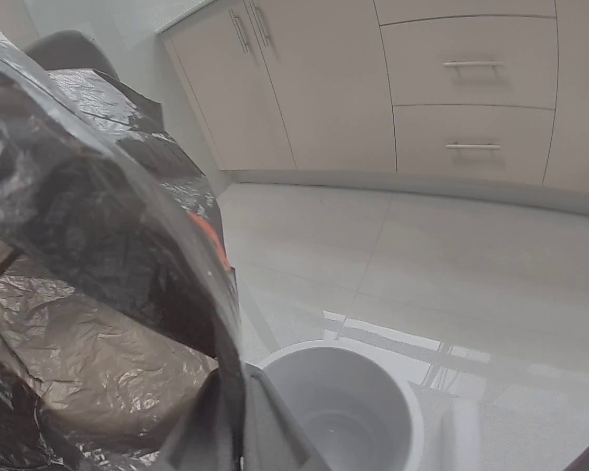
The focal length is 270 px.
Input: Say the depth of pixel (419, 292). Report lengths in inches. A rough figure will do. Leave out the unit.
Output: 26
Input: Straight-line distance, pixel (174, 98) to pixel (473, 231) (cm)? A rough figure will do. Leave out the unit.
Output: 117
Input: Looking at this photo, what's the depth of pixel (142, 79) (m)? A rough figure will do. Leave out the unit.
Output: 0.81
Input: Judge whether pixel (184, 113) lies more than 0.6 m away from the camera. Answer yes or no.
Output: Yes.
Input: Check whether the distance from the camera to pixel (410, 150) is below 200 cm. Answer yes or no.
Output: Yes.
